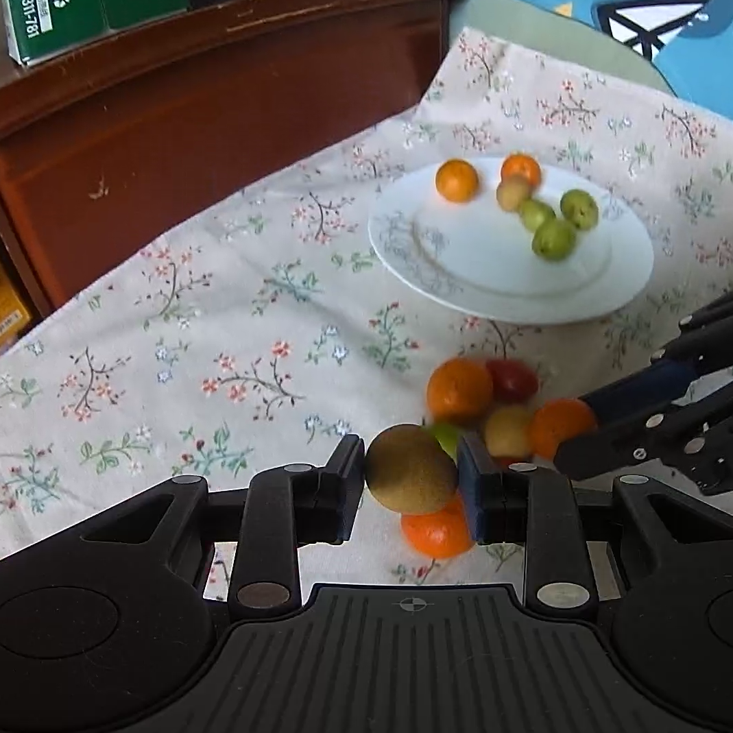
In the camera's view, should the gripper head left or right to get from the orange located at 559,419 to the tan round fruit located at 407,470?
left
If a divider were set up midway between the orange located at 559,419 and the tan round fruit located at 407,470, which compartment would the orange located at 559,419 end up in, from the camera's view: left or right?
right
